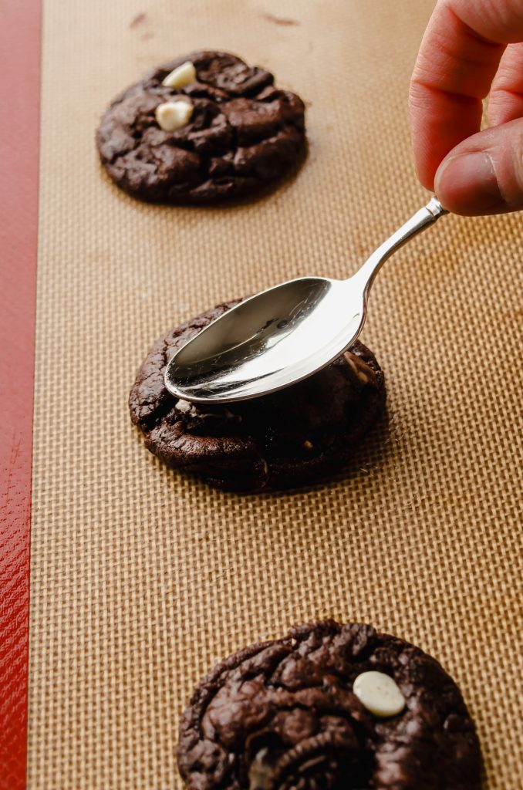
From the camera, how far is the spoon handle near (x=399, y=239)? Answer in inches. Just the number. -> 12.3
distance from camera to pixel (x=520, y=440)? Answer in inches. Just the number. -> 12.8
Give me the range from the camera to the spoon near (x=281, y=330). Answer in inches. Just the number. -> 12.6
In this picture, how far from the camera is the white chocolate chip near (x=379, y=693)? Answer in inches. Just the number. -> 11.1
